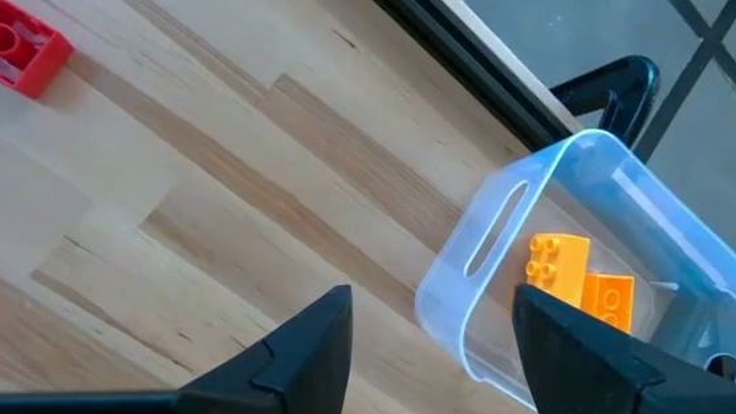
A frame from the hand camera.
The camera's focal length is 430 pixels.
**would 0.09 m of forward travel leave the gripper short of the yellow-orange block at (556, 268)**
yes

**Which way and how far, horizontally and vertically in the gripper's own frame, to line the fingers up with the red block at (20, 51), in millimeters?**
The in-plane displacement from the gripper axis to the red block at (20, 51) amounts to 175 mm to the left and 64 mm up.

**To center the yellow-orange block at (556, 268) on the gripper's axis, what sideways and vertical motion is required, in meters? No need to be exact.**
It's 0.09 m to the right and 0.06 m down in the gripper's frame.

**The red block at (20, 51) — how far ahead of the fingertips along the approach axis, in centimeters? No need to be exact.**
Around 10 cm forward.

